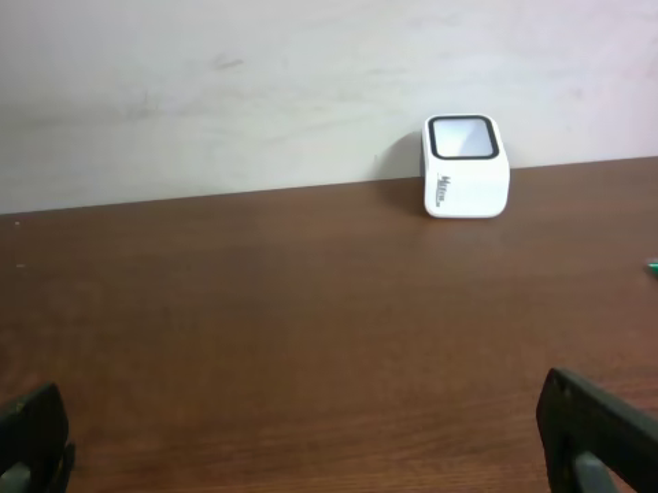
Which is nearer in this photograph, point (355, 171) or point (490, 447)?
point (490, 447)

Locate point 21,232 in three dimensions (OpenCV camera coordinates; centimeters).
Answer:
(-39.1, -1.8, 53.2)

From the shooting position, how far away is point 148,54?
518 mm

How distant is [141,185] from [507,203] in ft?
1.558

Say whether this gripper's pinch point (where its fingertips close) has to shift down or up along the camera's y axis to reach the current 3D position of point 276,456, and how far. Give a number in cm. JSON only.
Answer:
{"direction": "down", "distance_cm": 9.3}

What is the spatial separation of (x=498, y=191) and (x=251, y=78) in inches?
12.67

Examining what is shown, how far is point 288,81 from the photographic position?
556 millimetres

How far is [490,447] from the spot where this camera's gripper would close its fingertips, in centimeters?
22.1

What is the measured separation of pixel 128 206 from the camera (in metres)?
0.589

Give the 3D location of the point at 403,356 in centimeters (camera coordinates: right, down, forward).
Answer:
(5.5, 8.2, 33.6)

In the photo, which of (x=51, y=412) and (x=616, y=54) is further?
(x=616, y=54)

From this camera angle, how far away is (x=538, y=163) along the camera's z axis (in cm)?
65.6

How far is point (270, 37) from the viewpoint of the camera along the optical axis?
52.8 centimetres

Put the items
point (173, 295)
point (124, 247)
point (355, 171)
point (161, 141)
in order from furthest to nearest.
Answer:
point (355, 171), point (161, 141), point (124, 247), point (173, 295)

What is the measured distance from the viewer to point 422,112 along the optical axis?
0.597 metres

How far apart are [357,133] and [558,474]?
0.549 meters

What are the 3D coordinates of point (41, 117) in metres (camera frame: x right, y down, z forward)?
(-0.367, -0.166, 0.536)

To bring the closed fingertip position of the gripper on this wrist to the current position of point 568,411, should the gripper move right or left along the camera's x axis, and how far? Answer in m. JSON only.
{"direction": "right", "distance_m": 0.050}

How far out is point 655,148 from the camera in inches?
26.25

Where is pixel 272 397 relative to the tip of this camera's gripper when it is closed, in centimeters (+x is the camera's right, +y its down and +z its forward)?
(-3.0, 7.0, 20.9)

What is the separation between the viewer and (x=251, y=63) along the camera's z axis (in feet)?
1.769

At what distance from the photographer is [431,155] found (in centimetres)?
51.2

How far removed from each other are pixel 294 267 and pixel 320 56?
0.275 metres

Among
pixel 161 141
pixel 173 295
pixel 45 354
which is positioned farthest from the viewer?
pixel 161 141

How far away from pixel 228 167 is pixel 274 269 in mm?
222

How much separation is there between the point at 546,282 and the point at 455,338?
11.8 centimetres

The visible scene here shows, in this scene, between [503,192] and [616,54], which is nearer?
[503,192]
